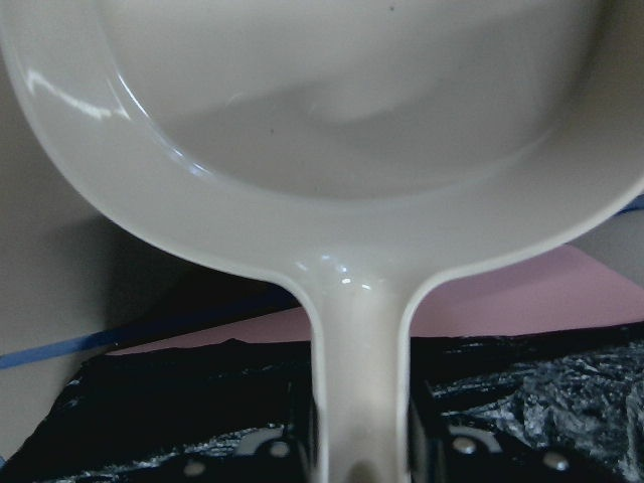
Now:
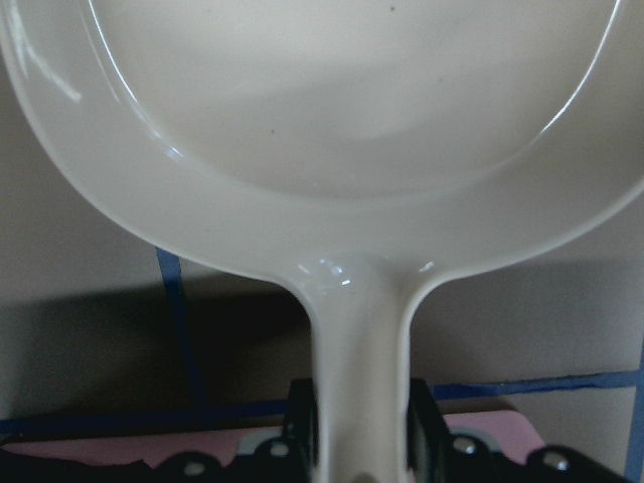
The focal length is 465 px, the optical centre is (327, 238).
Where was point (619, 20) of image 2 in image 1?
out of view
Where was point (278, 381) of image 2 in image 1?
hidden
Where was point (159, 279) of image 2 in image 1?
hidden
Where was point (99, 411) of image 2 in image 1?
[184, 309]
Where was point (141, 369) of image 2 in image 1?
hidden
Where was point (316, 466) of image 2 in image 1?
moved
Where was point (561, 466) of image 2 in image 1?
on the gripper
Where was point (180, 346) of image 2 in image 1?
hidden
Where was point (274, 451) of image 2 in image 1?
on the gripper
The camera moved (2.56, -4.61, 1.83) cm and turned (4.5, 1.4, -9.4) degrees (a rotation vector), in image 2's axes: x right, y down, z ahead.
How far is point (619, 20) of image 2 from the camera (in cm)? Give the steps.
Match in image 1: out of view, so can't triangulate
Depth by eye ≈ 17.3 cm
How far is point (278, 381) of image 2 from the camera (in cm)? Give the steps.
Match in image 1: hidden, so can't triangulate
Depth by eye ≈ 24.8 cm
